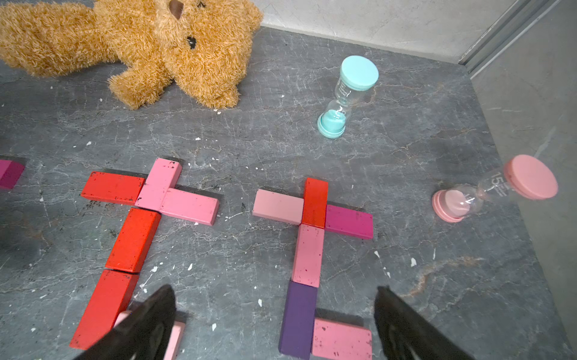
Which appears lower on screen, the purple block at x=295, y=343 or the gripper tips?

The purple block at x=295, y=343

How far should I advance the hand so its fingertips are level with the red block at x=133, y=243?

0.100 meters

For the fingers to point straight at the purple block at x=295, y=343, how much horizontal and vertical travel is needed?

Right 0.016 meters, down 0.133 meters

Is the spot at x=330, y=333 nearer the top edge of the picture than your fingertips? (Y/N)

N

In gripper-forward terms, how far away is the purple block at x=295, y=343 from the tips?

0.048 meters

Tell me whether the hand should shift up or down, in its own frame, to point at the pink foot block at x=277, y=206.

Down

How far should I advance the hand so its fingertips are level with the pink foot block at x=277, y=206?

0.145 meters

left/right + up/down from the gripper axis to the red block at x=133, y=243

Left 0.155 meters, down 0.064 meters

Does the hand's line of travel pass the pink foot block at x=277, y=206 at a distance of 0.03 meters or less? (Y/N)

N

